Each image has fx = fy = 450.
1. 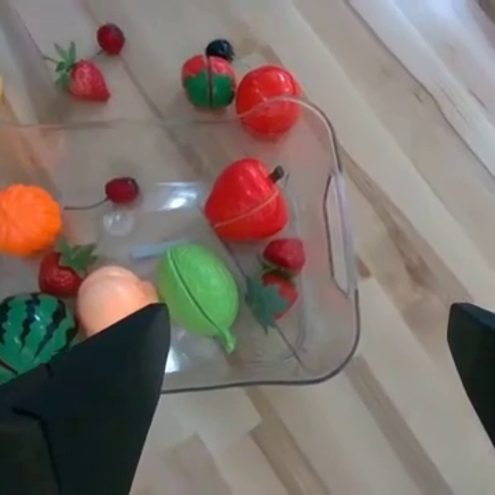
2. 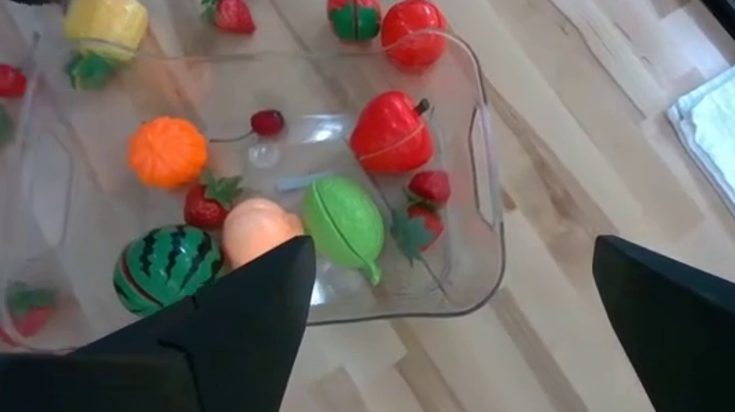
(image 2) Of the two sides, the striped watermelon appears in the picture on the left.
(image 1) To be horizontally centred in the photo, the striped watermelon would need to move right.
